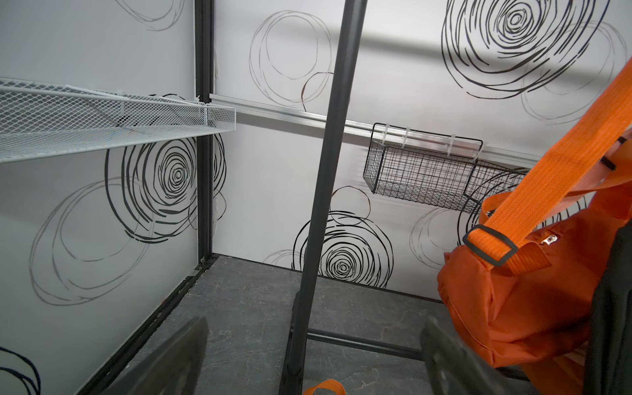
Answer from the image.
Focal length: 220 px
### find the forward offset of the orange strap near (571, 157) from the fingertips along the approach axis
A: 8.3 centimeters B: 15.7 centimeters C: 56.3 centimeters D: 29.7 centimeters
B

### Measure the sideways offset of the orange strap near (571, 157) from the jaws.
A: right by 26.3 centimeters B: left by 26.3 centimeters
A

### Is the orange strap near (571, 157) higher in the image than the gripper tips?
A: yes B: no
A

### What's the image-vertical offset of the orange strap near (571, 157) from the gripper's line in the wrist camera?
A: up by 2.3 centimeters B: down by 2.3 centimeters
A

